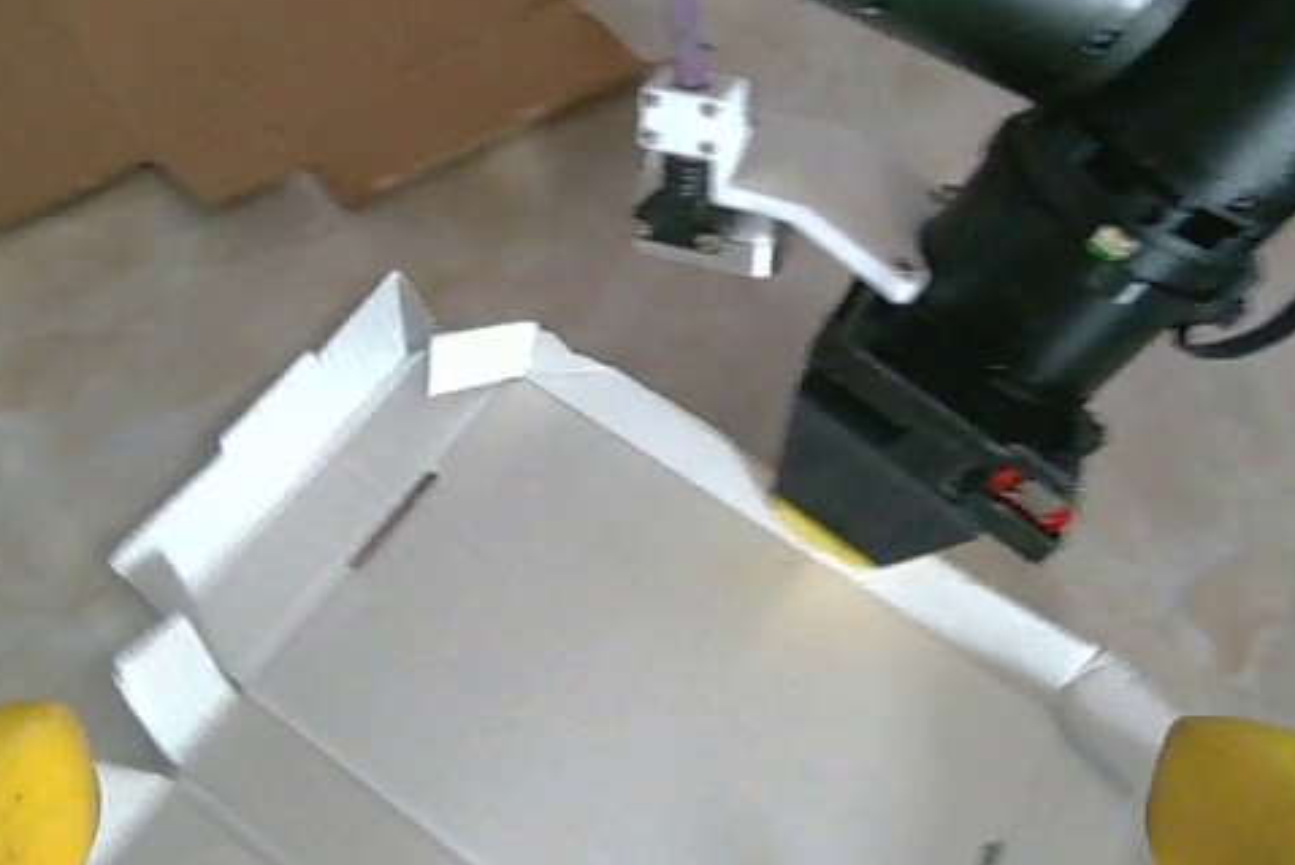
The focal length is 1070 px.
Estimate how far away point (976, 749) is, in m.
0.305
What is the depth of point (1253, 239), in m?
0.212
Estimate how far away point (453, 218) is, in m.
0.405
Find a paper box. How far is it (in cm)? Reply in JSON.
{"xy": [526, 733], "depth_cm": 29.8}
